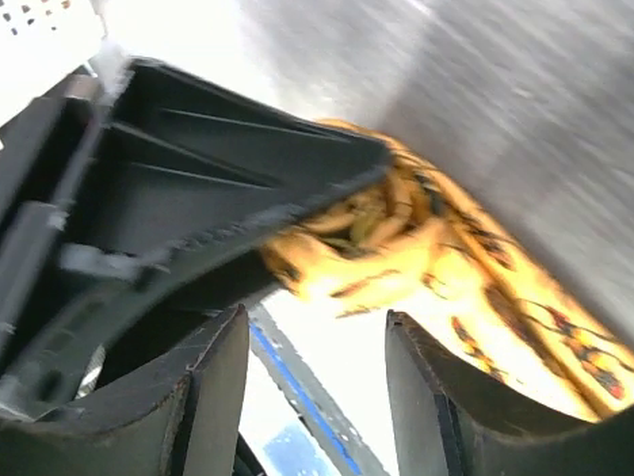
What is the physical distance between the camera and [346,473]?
1.392 feet

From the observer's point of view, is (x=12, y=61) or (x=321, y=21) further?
(x=12, y=61)

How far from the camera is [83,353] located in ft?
0.413

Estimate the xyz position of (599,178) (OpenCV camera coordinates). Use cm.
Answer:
(6.4, -1.3, 11.9)

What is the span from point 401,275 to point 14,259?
0.334 ft

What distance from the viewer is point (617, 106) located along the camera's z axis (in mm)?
108

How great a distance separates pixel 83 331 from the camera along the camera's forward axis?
0.122 metres

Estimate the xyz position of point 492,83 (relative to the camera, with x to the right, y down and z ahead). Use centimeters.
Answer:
(4.3, -3.8, 13.1)

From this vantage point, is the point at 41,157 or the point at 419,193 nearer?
the point at 41,157

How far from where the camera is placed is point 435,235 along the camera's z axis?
15.8cm

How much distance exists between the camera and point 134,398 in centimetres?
8.1

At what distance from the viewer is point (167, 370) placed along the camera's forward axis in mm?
95

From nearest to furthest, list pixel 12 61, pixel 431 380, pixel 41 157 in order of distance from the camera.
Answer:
pixel 431 380
pixel 41 157
pixel 12 61

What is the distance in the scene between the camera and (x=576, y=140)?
11.9 centimetres

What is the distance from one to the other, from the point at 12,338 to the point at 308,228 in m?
0.084

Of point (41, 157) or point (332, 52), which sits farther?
point (332, 52)

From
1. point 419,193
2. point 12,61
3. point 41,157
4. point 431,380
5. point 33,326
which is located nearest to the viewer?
point 431,380

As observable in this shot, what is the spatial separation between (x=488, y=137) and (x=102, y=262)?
102mm

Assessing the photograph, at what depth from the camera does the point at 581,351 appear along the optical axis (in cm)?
14.0

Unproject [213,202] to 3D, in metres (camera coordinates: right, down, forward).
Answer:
(-0.029, -0.010, 0.148)

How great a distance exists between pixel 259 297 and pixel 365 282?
42mm

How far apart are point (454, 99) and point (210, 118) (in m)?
0.071

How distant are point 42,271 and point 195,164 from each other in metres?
0.049
